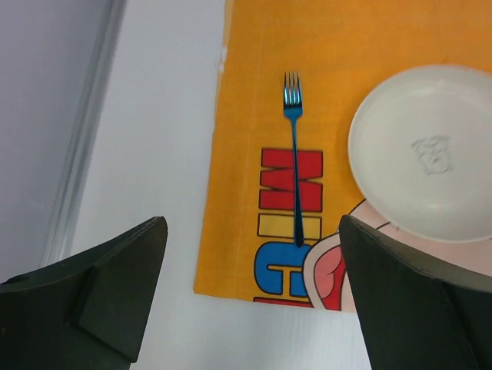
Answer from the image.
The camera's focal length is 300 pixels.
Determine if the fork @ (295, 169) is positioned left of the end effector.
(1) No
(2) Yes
(1)
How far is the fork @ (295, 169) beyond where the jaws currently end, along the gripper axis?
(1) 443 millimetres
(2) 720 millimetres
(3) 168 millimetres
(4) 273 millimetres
(3)
